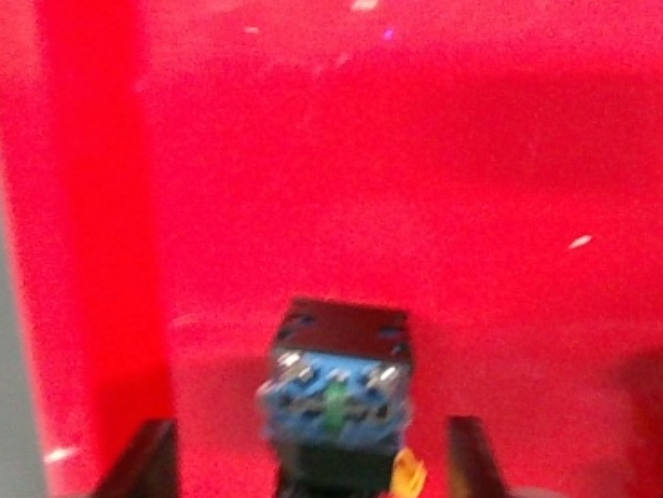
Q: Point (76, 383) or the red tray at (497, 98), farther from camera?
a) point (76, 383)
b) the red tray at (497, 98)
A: a)
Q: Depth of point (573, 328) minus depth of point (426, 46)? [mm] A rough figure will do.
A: 25 mm
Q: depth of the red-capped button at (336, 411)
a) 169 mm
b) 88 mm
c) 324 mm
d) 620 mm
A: a)
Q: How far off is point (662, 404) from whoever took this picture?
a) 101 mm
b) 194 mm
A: b)
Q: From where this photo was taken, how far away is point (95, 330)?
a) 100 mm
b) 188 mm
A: b)
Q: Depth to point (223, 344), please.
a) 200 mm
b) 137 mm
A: a)
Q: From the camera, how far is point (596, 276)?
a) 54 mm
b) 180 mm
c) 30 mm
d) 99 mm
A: b)
